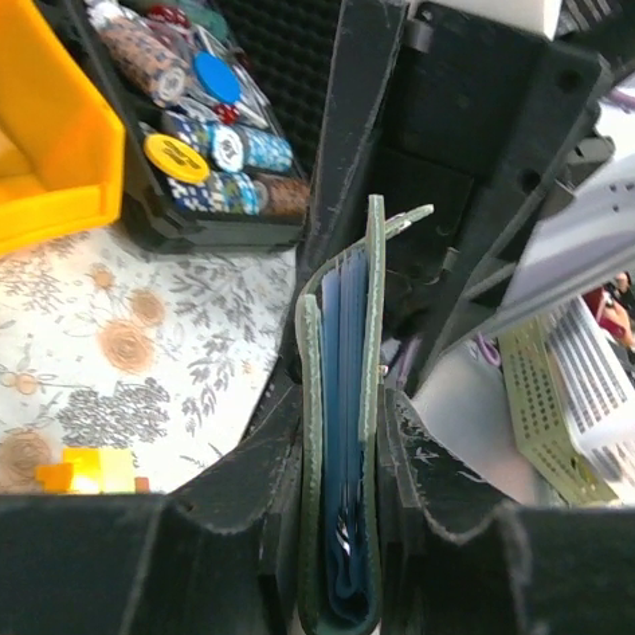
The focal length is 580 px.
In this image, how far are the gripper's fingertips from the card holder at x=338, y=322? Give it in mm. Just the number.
36
